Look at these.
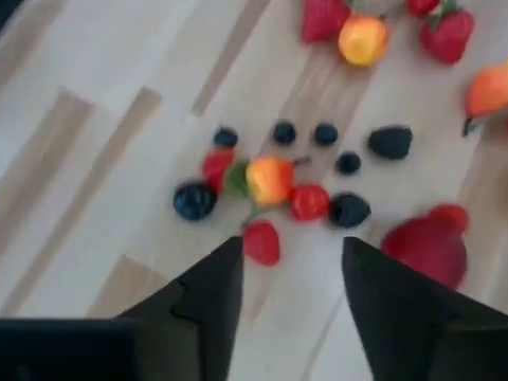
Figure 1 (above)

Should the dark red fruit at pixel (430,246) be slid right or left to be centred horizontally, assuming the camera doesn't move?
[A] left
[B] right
A
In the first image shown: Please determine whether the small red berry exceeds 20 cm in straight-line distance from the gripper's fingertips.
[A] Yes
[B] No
B
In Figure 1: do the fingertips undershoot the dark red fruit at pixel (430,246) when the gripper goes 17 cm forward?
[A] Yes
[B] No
B
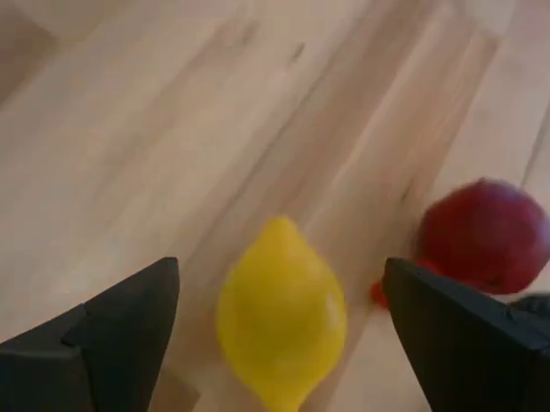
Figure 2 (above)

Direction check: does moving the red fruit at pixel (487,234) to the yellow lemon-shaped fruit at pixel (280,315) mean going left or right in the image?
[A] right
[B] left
B
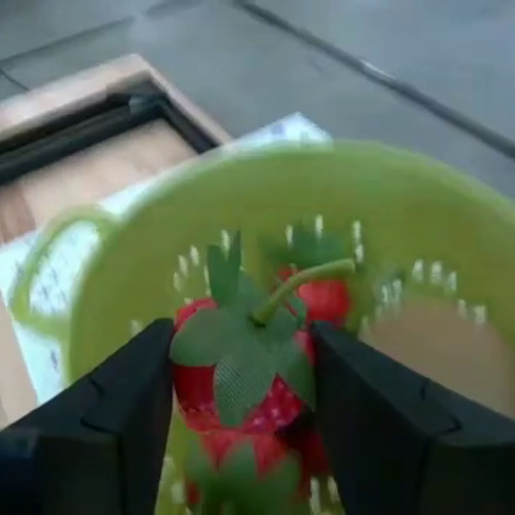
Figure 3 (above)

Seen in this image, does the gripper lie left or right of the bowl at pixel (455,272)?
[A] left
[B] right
A
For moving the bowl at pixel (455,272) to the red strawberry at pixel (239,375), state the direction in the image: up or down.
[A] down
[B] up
A
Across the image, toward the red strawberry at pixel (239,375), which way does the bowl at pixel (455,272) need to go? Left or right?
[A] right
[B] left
B
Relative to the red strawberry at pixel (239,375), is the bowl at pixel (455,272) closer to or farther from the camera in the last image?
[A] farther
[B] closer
A
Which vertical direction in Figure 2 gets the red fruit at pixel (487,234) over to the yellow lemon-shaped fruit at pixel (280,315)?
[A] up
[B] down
B
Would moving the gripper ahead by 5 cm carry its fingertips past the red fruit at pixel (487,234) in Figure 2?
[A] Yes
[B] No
A
